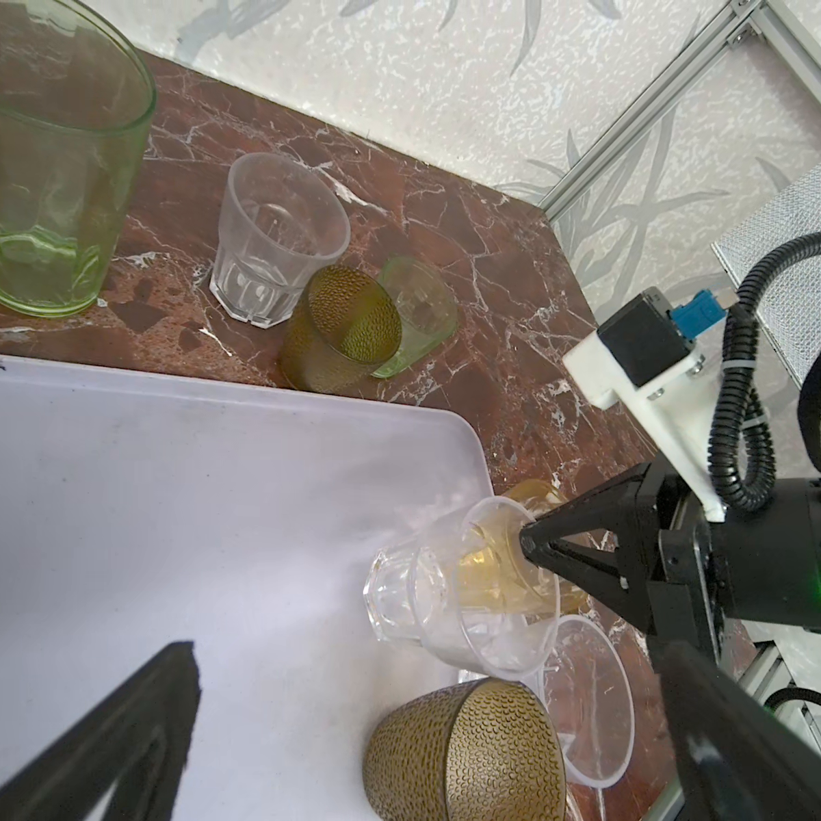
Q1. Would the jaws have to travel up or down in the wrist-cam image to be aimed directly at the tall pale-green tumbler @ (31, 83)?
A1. Move the hand up.

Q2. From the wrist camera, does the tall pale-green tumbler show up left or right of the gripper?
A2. Hmm, left.

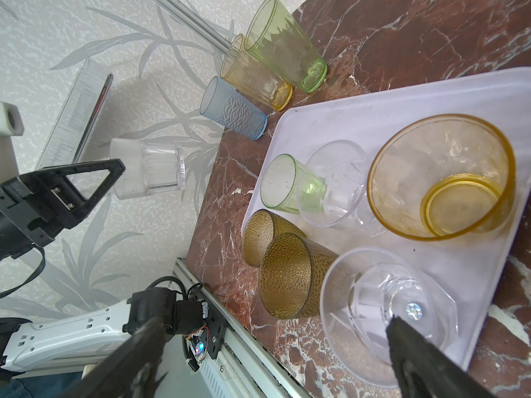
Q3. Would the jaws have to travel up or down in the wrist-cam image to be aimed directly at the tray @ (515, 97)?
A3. Move the hand up.

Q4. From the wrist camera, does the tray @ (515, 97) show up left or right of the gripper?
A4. Hmm, right.

